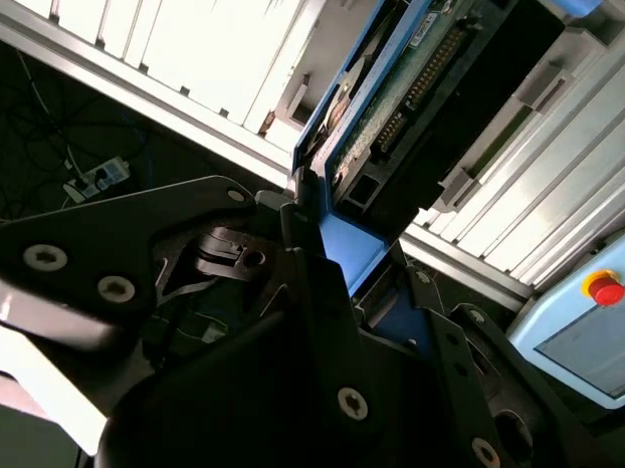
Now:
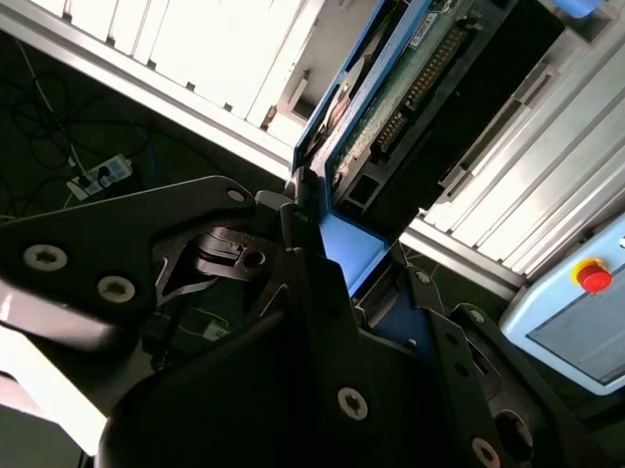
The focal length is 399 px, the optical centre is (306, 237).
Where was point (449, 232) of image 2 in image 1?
[455, 242]
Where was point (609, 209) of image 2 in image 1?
[622, 218]
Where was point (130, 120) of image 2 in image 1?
[127, 121]
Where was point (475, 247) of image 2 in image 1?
[482, 257]
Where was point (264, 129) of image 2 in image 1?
[262, 135]
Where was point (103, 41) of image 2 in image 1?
[93, 44]
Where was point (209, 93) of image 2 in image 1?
[204, 99]
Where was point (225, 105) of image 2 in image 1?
[221, 111]
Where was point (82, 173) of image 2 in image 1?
[79, 175]
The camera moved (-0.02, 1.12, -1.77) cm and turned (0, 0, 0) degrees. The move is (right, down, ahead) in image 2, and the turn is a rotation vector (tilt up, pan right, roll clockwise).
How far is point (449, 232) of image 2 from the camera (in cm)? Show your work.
Match in image 1: (455, 242)
Lens distortion: small
Corrected for the turn = (455, 242) rotated by (0, 0, 0) degrees = (455, 242)
Parallax in y = 242 - 232 = 10 px
Pixels from centre = 242 - 237 = 5 px
Depth = (focal length * move down - pixels from centre * move ahead) / parallax = (399 * 1.12 - 5 * (-1.77)) / 10 = (446.88 - (-8.85)) / 10 = 455.73 / 10 = 45.6 cm
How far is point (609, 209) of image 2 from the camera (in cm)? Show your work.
Match in image 1: (622, 218)
Lens distortion: small
Corrected for the turn = (622, 218) rotated by (0, 0, 0) degrees = (622, 218)
Parallax in x = 622 - 609 = 13 px
Pixels from centre = 622 - 306 = 316 px
Depth = (focal length * move right - pixels from centre * move ahead) / parallax = (399 * (-0.02) - 316 * (-1.77)) / 13 = (-7.98 - (-559.32)) / 13 = 551.34 / 13 = 42.4 cm
